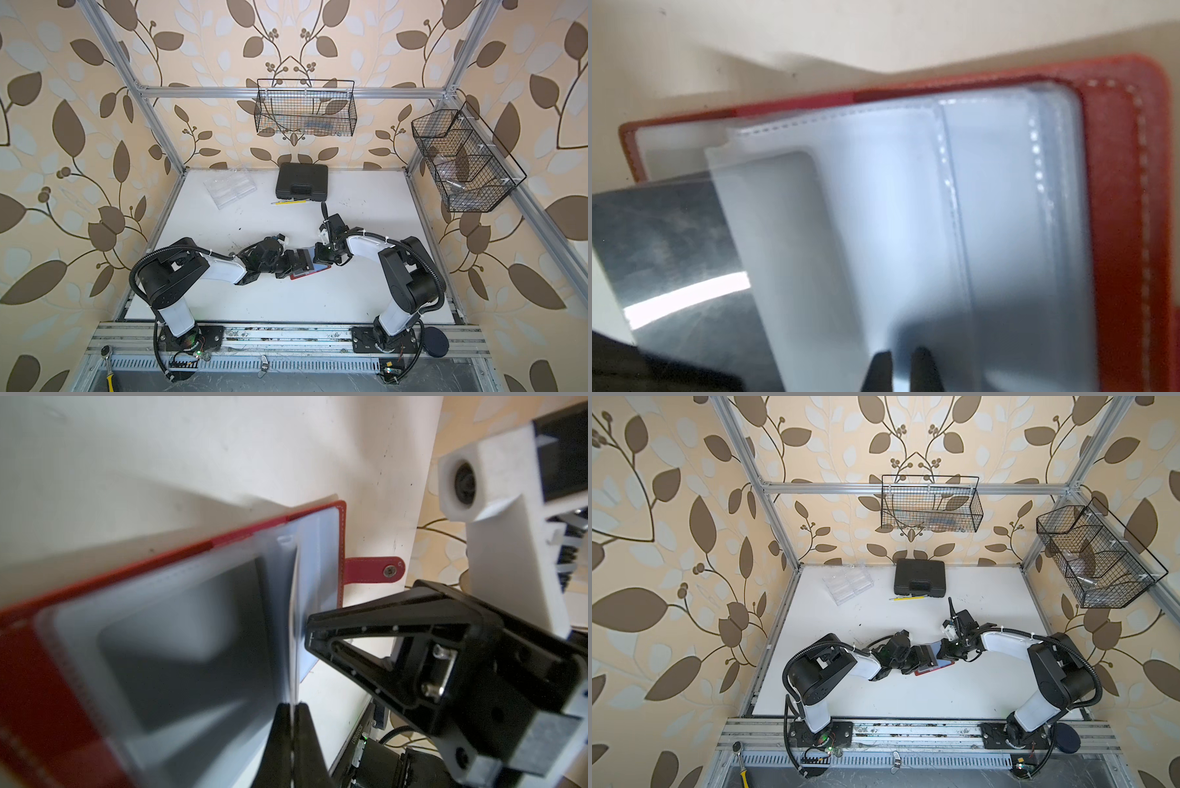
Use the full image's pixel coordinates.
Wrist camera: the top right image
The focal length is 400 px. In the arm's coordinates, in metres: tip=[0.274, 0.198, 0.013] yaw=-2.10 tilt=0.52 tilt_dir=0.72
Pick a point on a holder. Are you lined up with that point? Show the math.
Holder: at (1123, 234)
Where the gripper would land: (912, 356)
Gap right in the image: about 0.041 m
Gap up in the image: about 0.043 m
Image right, in the arm's axes = (cos(yaw), sin(yaw)) = (cos(-2.10), sin(-2.10)) = (-0.505, -0.863)
Image up, in the arm's axes = (-sin(yaw), cos(yaw)) = (0.863, -0.505)
Move = gap right * image right + gap up * image up = 0.041 * (-0.505, -0.863) + 0.043 * (0.863, -0.505) = (0.016, -0.057) m
Target = tip + move = (0.274, 0.198) + (0.016, -0.057) = (0.290, 0.141) m
Length of the move = sqrt(0.016^2 + (-0.057)^2) = 0.059 m
Lined up (within 0.02 m)? 0.059 >= 0.02, so no
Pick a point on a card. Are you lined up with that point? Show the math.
Card: at (664, 245)
Where the gripper would land: (912, 356)
Gap right in the image: about -0.060 m
Gap up in the image: about 0.024 m
Image right, in the arm's axes = (cos(yaw), sin(yaw)) = (cos(-2.10), sin(-2.10)) = (-0.505, -0.863)
Image up, in the arm's axes = (-sin(yaw), cos(yaw)) = (0.863, -0.505)
Move = gap right * image right + gap up * image up = -0.060 * (-0.505, -0.863) + 0.024 * (0.863, -0.505) = (0.051, 0.040) m
Target = tip + move = (0.274, 0.198) + (0.051, 0.040) = (0.325, 0.238) m
Length of the move = sqrt(0.051^2 + 0.040^2) = 0.065 m
Lined up (within 0.02 m)? 0.065 >= 0.02, so no
